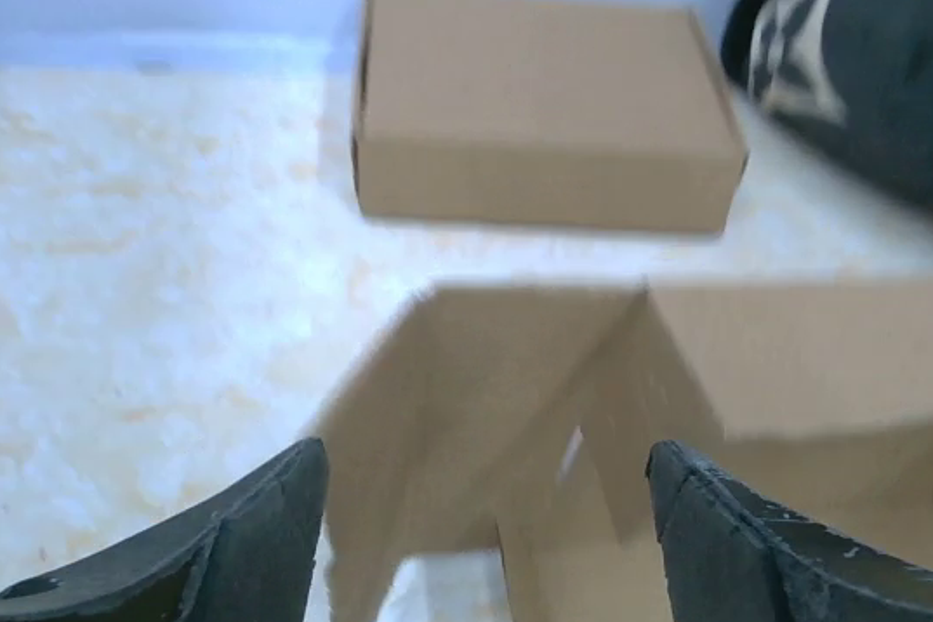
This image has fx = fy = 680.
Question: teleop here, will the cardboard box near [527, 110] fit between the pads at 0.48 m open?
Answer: Yes

